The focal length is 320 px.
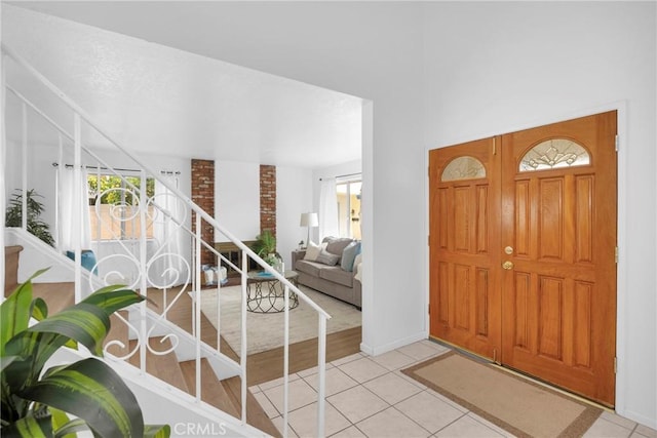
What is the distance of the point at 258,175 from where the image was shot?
22.0 feet

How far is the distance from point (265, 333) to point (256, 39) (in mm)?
2792

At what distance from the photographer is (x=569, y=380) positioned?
2.31 meters

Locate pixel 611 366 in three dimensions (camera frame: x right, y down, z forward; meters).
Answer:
(1.86, 0.97, 2.11)

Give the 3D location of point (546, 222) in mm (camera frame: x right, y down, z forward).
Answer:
(1650, 23, 2422)

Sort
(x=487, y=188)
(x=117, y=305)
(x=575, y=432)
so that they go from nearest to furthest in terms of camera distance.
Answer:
(x=117, y=305), (x=575, y=432), (x=487, y=188)

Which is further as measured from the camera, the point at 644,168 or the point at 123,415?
the point at 644,168

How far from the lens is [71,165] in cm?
506

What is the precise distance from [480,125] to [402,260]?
55.5 inches

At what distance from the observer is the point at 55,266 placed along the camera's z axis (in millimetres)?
2201

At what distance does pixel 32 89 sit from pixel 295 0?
2473 millimetres

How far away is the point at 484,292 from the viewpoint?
285 centimetres

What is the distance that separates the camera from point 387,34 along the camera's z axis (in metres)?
3.00

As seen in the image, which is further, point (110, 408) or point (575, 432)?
point (575, 432)

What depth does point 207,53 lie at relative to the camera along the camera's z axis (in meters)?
2.25

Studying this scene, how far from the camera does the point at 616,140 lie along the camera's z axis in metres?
2.06

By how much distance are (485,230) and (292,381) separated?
2060 millimetres

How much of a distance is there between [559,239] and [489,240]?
534 millimetres

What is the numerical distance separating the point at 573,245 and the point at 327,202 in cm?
521

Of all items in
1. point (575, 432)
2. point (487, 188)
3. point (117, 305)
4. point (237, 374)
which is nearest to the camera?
point (117, 305)

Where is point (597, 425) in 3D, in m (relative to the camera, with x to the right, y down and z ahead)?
(1.65, 1.27, 1.96)

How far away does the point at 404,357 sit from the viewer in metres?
2.87

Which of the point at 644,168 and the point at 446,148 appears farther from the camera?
the point at 446,148
